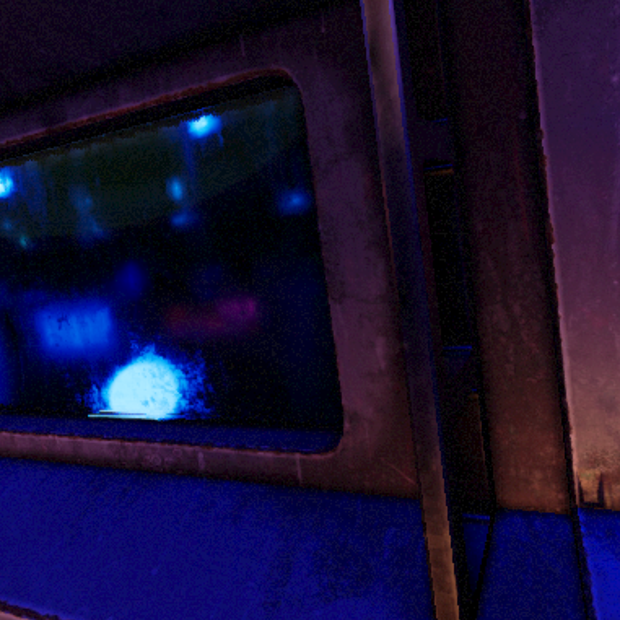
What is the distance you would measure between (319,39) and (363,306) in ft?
2.45

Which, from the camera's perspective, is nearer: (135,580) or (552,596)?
(552,596)

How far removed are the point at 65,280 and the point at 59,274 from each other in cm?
4

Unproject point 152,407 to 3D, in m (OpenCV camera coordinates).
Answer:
(-0.64, 0.38, 2.08)

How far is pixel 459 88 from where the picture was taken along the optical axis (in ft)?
4.21

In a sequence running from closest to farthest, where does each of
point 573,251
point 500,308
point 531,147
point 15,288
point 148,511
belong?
point 573,251 < point 531,147 < point 500,308 < point 148,511 < point 15,288

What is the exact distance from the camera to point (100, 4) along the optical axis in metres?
1.27

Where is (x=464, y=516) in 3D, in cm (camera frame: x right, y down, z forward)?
(39, 52, 142)

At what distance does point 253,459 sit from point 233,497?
13 centimetres

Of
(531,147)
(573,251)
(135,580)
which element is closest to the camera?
(573,251)

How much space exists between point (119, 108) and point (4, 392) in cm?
153

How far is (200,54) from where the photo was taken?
4.92 feet

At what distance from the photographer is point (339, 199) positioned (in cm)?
145

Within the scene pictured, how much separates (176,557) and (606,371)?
1.22 metres

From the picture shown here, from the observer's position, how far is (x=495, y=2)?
121 cm

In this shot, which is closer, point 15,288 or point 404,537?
point 404,537

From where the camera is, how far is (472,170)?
4.31 feet

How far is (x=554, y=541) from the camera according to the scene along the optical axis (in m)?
1.36

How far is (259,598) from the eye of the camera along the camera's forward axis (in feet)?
4.50

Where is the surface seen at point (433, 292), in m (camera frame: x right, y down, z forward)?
(0.24, -0.04, 1.07)

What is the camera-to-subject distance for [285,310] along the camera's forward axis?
1777 millimetres

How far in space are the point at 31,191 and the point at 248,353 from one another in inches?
46.4

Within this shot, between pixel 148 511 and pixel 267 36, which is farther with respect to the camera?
pixel 148 511
